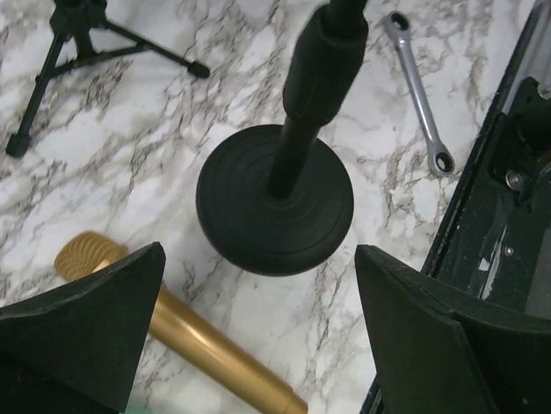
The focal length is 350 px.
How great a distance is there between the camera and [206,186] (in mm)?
232

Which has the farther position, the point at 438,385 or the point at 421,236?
the point at 421,236

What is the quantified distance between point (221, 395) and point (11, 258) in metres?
0.20

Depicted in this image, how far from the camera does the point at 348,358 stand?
1.085 feet

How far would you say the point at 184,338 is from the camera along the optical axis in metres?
0.26

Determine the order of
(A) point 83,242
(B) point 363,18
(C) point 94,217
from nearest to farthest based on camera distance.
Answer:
(B) point 363,18 < (A) point 83,242 < (C) point 94,217

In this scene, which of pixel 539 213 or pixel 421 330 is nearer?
pixel 421 330

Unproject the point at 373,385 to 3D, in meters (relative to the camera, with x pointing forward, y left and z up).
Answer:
(0.331, -0.096, -0.174)

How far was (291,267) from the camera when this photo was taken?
0.22 metres

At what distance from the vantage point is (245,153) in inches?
9.61

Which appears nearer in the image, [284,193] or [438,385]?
[438,385]

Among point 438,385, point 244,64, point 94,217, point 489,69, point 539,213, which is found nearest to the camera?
point 438,385

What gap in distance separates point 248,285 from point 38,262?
0.572 ft

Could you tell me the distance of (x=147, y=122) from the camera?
0.33m

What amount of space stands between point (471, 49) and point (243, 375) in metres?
0.54

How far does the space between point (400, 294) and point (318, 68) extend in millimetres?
78

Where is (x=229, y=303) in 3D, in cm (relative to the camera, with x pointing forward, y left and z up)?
(31.1, 4.1, -8.8)

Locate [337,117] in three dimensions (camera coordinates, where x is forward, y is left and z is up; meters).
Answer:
(0.400, -0.072, 0.104)

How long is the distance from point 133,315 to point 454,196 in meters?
0.41

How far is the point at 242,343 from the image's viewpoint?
30.6 cm

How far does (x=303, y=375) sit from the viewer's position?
314 millimetres

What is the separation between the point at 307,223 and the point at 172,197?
0.15 m

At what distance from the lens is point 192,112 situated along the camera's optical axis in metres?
0.35
